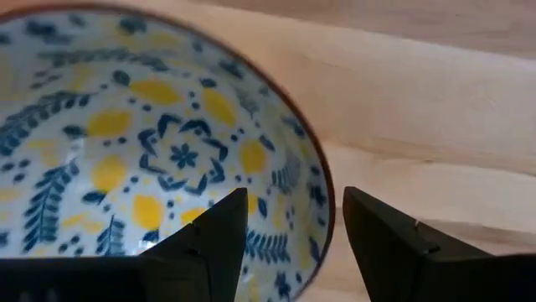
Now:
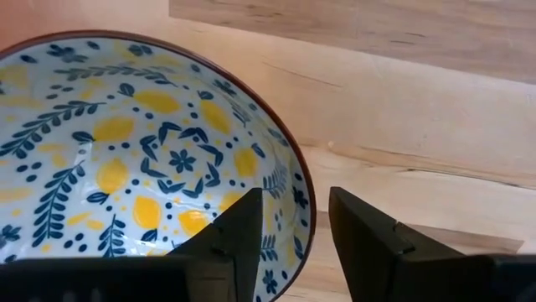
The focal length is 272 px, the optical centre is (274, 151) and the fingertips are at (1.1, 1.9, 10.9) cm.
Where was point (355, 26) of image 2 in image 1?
[373, 4]
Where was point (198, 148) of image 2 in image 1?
[200, 141]
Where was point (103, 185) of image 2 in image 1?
[99, 184]
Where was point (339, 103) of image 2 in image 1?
[353, 90]
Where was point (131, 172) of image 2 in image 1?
[128, 169]
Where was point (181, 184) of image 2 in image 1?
[183, 182]
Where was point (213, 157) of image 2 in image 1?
[217, 151]
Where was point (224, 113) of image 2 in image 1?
[228, 103]
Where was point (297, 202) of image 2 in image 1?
[314, 198]
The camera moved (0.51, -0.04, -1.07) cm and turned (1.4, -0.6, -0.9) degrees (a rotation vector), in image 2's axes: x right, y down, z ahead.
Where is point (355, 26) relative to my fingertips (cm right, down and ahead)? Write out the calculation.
In image 1: (373, 4)
Lens distortion: small
With the camera's turn undone = (373, 4) rotated by (-1.4, 0.6, 0.9) degrees = (377, 13)
Parallax in x = 377 − 355 = 22 px
Pixels from centre = 377 − 274 = 103 px
Depth = (focal length × move right − pixels from centre × move ahead) ÷ parallax = (272 × 0.51 − 103 × (-1.07)) ÷ 22 = (138.72 − (-110.21)) ÷ 22 = 248.93 ÷ 22 = 11.3 cm
Right of the camera = (x − centre x) × depth ÷ focal length = (355 − 274) × 11.3 ÷ 272 = 3.4 cm
Down from the camera = (y − centre y) × depth ÷ focal length = (26 − 151) × 11.3 ÷ 272 = -5.2 cm
From the fingertips = (right, down, depth) − fingertips = (3.4, -5.2, 11.3) − (1.1, 1.9, 10.9) = (2.3, -7.1, 0.4) cm
Between the fingers? no
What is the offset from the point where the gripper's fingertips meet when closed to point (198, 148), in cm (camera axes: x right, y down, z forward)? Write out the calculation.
In image 1: (200, 141)
Lens distortion: small
With the camera's turn undone = (200, 141) rotated by (-1.4, 0.6, 0.9) degrees = (203, 147)
Parallax in x = 203 − 198 = 5 px, too small to triangulate
Depth ≈ 12.7 cm
Right of the camera = (x − centre x) × depth ÷ focal length = (198 − 274) × 12.7 ÷ 272 = -3.5 cm
Down from the camera = (y − centre y) × depth ÷ focal length = (148 − 151) × 12.7 ÷ 272 = -0.1 cm
From the fingertips = (right, down, depth) − fingertips = (-3.5, -0.1, 12.7) − (1.1, 1.9, 10.9) = (-4.6, -2.0, 1.8) cm
Between the fingers? no
